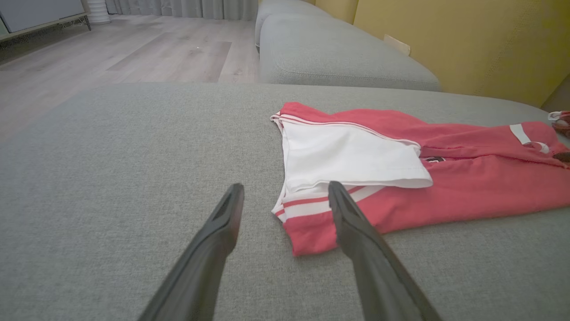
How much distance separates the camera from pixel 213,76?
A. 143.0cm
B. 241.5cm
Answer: A.
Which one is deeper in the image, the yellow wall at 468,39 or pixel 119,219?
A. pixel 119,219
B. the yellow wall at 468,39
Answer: B.
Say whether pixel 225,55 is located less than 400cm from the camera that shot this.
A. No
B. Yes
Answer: B.
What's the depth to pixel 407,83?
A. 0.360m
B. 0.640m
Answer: B.
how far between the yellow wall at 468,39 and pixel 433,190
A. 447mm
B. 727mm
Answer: B.
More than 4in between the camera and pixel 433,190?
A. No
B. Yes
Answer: B.
